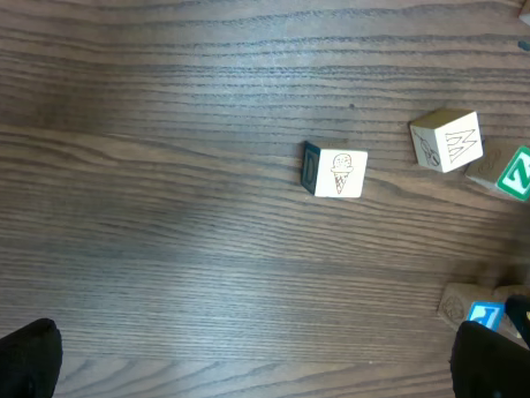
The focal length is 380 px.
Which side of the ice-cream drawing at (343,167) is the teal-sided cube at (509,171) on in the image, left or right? Right
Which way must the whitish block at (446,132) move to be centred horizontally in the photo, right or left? Left
